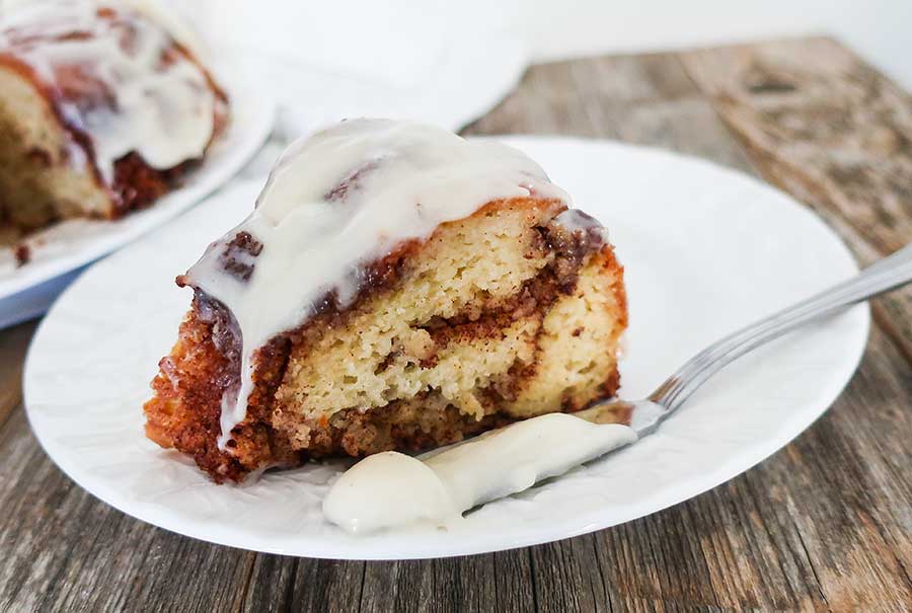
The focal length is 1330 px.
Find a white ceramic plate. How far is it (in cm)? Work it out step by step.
Position in the image: (675, 314)
Endpoints: (36, 430), (863, 308)
Size in the image = sqrt((863 - 36)^2 + (430 - 308)^2) = 836 px
Physical size: about 18.8 cm
Distance = focal length * physical size / size in the image = 1330 * 18.8 / 836 = 29.9 cm
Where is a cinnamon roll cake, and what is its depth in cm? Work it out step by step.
Position in the image: (388, 306)
Endpoints: (153, 383), (607, 241)
Size in the image = sqrt((607 - 153)^2 + (383 - 241)^2) = 476 px
Physical size: about 9.8 cm
Distance = focal length * physical size / size in the image = 1330 * 9.8 / 476 = 27.4 cm
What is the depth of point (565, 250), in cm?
28.2
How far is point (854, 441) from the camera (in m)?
0.294
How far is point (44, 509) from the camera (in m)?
0.292
